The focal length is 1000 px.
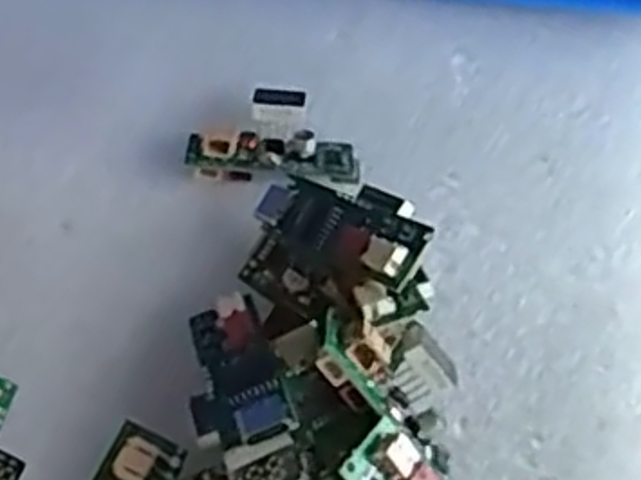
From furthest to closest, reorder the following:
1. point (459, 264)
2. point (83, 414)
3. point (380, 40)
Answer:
1. point (380, 40)
2. point (459, 264)
3. point (83, 414)

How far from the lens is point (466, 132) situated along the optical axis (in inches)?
9.37

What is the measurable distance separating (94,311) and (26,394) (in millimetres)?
23

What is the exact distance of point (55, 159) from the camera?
225 millimetres

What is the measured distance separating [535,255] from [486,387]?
3.3cm

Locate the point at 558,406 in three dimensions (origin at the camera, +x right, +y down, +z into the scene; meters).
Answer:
(0.047, 0.033, 0.211)

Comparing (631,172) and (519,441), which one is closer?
(519,441)

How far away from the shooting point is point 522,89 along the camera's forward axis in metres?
0.244

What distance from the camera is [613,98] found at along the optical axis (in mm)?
246

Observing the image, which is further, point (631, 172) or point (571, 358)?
point (631, 172)

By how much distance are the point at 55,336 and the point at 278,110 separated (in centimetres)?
7.1

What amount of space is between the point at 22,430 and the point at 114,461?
24 mm

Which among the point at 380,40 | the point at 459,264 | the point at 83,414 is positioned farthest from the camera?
the point at 380,40

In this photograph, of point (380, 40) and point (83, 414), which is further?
point (380, 40)

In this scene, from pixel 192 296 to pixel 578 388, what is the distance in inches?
3.17

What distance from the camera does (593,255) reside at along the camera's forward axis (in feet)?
0.748

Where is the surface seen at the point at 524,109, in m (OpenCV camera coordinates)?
(0.047, -0.031, 0.242)

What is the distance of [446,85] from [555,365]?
0.232 feet

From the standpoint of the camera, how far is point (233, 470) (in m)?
0.180

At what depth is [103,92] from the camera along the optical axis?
0.234 m

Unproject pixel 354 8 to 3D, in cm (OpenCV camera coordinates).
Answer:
(0.9, -5.8, 25.0)

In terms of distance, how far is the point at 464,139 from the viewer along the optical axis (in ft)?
0.778

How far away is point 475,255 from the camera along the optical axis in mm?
226
